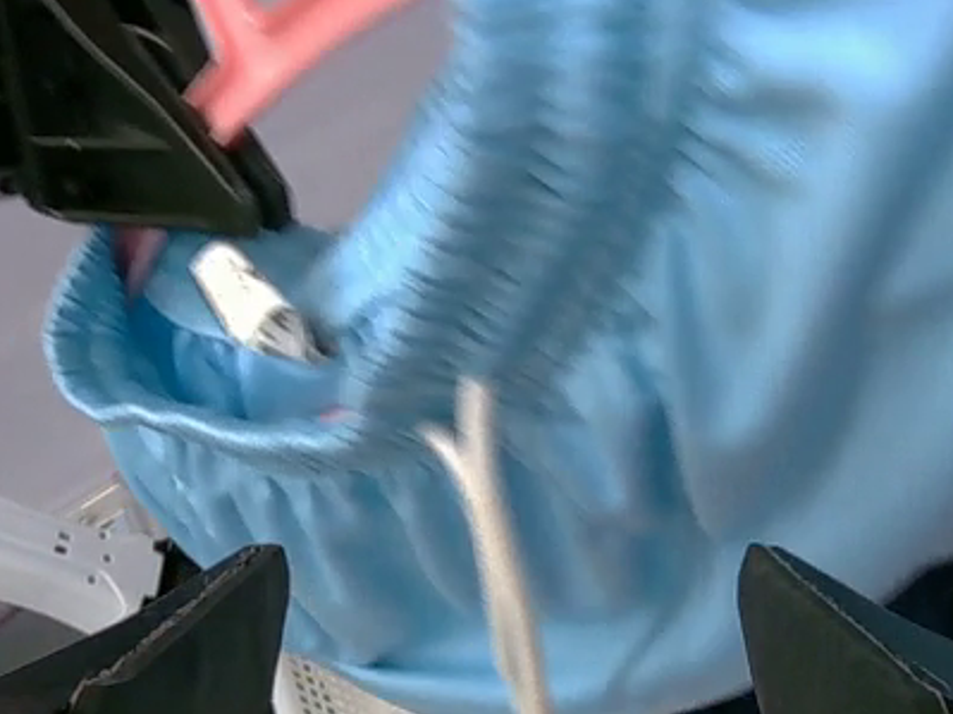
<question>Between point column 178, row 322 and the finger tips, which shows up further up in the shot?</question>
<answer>point column 178, row 322</answer>
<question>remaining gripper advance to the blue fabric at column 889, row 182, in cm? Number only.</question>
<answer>4.4</answer>
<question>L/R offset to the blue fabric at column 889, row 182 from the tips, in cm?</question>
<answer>right 6.0</answer>
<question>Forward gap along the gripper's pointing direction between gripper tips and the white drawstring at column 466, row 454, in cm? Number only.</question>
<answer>5.1</answer>
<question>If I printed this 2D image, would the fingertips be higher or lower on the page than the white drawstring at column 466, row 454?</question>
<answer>lower</answer>
